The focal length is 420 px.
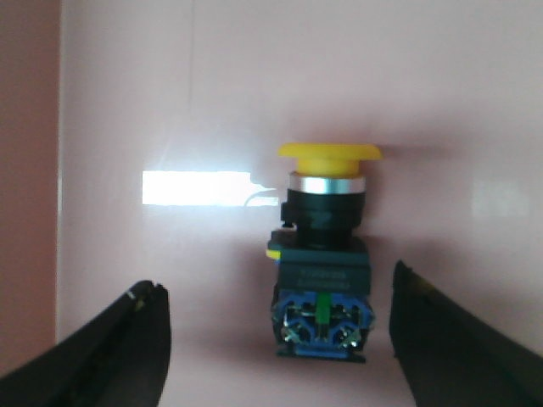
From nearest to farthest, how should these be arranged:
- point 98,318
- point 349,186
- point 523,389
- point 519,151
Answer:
point 523,389
point 98,318
point 349,186
point 519,151

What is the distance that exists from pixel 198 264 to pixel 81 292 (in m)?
0.05

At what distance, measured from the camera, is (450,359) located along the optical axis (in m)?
0.08

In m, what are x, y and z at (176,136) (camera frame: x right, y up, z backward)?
(-0.039, 0.024, -0.180)

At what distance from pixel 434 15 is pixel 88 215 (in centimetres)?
16.9

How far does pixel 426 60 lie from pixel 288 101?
0.193 feet

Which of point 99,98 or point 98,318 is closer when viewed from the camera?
point 98,318

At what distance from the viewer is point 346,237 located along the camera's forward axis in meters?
0.15

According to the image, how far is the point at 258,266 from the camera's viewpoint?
0.589 feet

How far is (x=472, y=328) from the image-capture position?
83mm

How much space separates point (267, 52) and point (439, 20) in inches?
2.82

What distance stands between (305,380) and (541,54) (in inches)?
6.57

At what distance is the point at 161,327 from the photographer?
112 mm

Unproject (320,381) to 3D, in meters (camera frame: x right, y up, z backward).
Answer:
(0.022, -0.080, -0.180)

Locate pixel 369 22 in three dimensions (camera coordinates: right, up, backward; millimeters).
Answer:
(42, 71, -174)

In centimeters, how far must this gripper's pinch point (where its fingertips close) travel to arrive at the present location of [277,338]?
3.8

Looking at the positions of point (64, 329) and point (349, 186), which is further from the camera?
point (64, 329)

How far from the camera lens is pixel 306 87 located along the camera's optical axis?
17.6 centimetres

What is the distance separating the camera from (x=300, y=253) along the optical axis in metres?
0.15

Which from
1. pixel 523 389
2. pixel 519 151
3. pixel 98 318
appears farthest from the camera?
pixel 519 151

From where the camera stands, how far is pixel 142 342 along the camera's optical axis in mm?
99

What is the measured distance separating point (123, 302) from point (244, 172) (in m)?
0.09

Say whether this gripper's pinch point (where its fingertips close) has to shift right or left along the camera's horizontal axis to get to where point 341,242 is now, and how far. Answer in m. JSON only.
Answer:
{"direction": "right", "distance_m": 0.023}

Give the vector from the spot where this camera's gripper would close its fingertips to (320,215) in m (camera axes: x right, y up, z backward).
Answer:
(0.015, 0.024, -0.028)

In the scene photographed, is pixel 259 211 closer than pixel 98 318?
No

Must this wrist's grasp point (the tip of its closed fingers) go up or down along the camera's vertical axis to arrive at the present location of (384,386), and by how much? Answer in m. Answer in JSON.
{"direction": "down", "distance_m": 0.050}

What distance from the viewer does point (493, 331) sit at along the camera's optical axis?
0.08 meters
